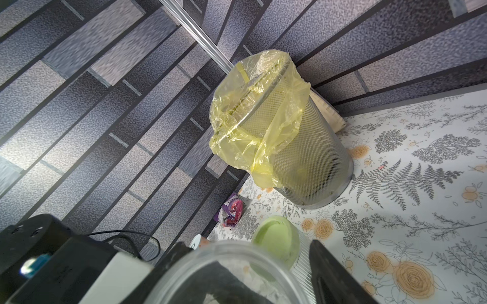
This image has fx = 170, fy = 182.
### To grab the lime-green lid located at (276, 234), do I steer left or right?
The lime-green lid located at (276, 234)? right.

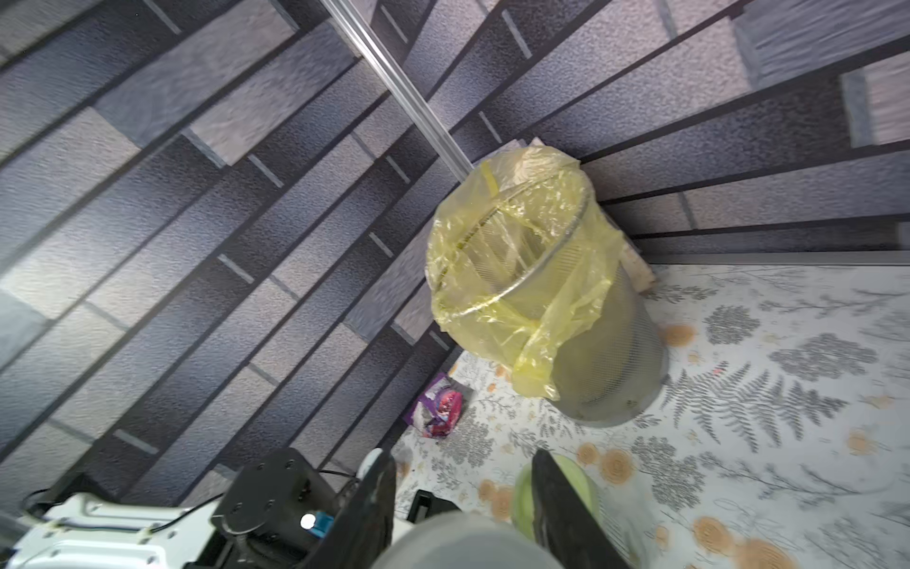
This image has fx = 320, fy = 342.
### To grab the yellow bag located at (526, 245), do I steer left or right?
The yellow bag located at (526, 245)? right.

